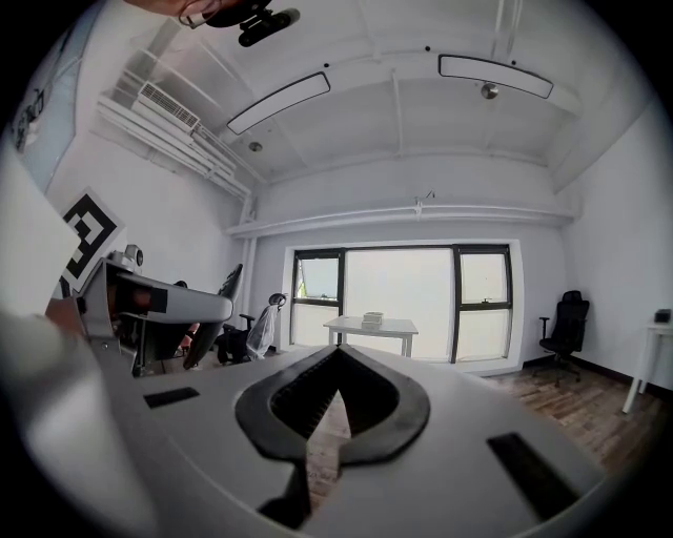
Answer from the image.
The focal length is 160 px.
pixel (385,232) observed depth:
6.7 ft.
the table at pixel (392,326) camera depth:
4.9 ft.
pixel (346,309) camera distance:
7.9 ft.
